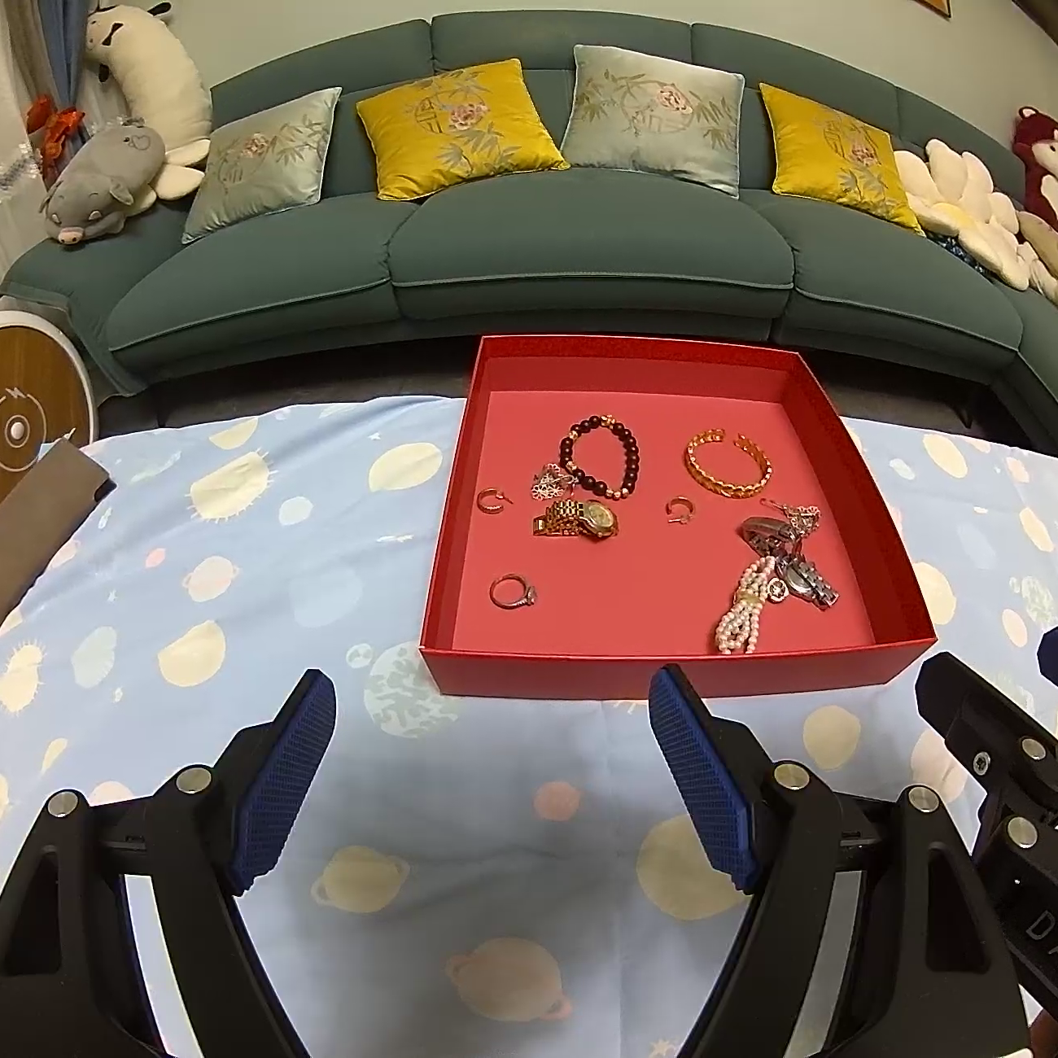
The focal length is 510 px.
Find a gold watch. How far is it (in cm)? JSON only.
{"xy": [578, 518], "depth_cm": 27.3}
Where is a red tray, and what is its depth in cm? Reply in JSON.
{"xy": [614, 583], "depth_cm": 26.2}
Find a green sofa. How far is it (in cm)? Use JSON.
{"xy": [574, 243], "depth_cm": 69.9}
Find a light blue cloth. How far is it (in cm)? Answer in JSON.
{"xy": [183, 619], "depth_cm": 26.8}
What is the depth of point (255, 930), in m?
0.161
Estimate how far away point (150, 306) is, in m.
0.791
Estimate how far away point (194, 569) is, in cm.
29.3
